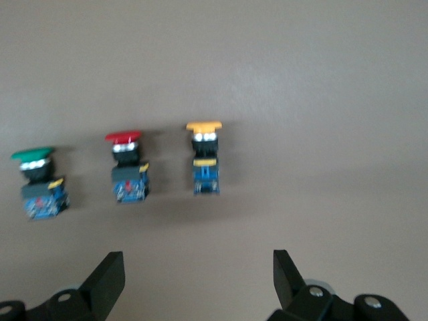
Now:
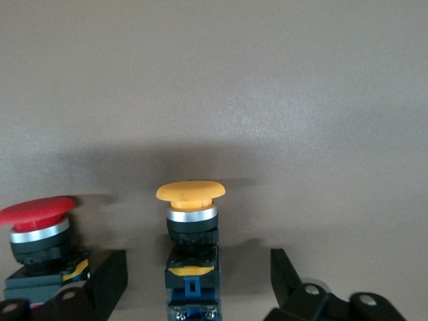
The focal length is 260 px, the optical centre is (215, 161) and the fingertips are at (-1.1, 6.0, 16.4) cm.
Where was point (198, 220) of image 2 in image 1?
[207, 140]
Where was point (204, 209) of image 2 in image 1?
[211, 132]
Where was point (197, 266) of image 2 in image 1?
[207, 159]
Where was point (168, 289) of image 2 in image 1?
[194, 172]
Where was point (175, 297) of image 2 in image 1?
[197, 177]
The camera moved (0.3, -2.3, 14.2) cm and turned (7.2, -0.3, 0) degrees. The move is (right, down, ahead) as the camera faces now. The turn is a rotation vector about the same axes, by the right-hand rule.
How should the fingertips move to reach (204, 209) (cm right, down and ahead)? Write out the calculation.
In image 1: (211, 132)
Lens distortion: small
Corrected for the turn = (211, 132) rotated by (-7.2, 0.3, 0) degrees = (212, 165)
Shift in y = 165 - 209 = -44 px
Pixels from centre = 165 - 161 = 4 px
Depth = (focal length * move down - pixels from centre * move ahead) / shift = (260 * (-2.3) - 4 * 14.2) / (-44) = (-598 - 56.8) / (-44) = -654.8 / (-44) = 14.9 cm
Right of the camera = (x - centre x) * depth / focal length = (204 - 215) * 14.9 / 260 = -0.6 cm
Down from the camera = (y - centre y) * depth / focal length = (209 - 161) * 14.9 / 260 = 2.8 cm
Offset = (right, down, depth) - fingertips = (-0.6, 2.8, 14.9) - (-1.1, 6.0, 16.4) = (0.5, -3.2, -1.5) cm
If I closed now, would that point be between the fingertips? no
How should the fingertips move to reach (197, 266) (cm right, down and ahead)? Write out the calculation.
In image 1: (207, 159)
Lens distortion: small
Corrected for the turn = (207, 159) rotated by (-7.2, 0.3, 0) degrees = (208, 192)
Shift in y = 192 - 266 = -74 px
Pixels from centre = 192 - 161 = 31 px
Depth = (focal length * move down - pixels from centre * move ahead) / shift = (260 * (-2.3) - 31 * 14.2) / (-74) = (-598 - 440.2) / (-74) = -1038.2 / (-74) = 14.0 cm
Right of the camera = (x - centre x) * depth / focal length = (197 - 215) * 14.0 / 260 = -1.0 cm
Down from the camera = (y - centre y) * depth / focal length = (266 - 161) * 14.0 / 260 = 5.7 cm
Offset = (right, down, depth) - fingertips = (-1.0, 5.7, 14.0) - (-1.1, 6.0, 16.4) = (0.1, -0.3, -2.4) cm
If I closed now, would that point be between the fingertips? yes
